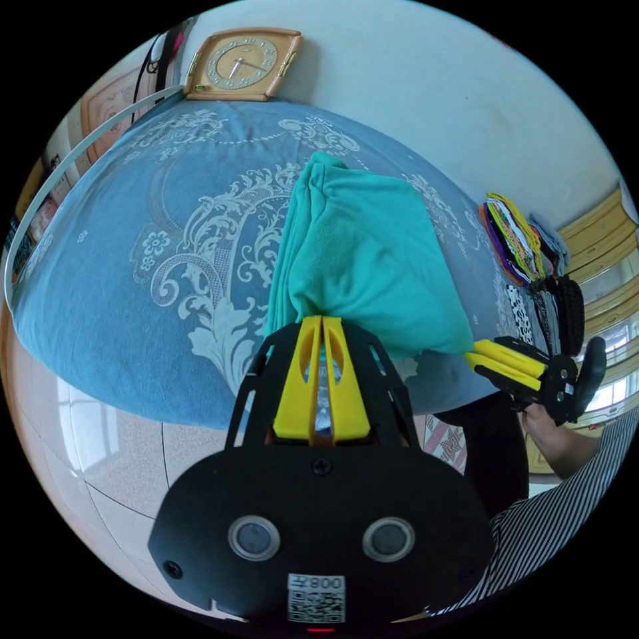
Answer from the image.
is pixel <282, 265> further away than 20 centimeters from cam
yes
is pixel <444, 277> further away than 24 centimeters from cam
yes
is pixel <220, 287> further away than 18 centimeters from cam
yes
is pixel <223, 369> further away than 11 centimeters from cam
yes
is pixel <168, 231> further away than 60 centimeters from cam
no
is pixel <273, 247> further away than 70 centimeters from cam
no
